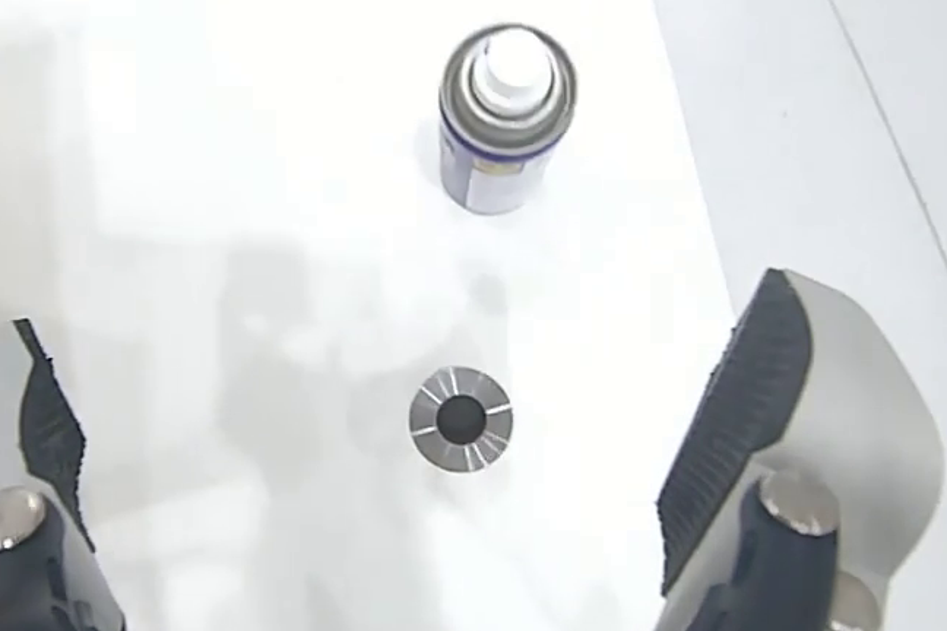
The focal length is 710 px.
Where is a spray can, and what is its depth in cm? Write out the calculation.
Position in the image: (507, 121)
Opposite edges: (439, 119), (572, 119)
Apparent size = 572 - 439 = 133 px
Real size ≈ 4.2 cm
Distance from the camera = focal length × real size / apparent size = 710 × 4.2 / 133 = 22.4 cm
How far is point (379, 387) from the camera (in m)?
0.31
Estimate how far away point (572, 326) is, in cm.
30.3
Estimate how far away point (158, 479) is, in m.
0.31
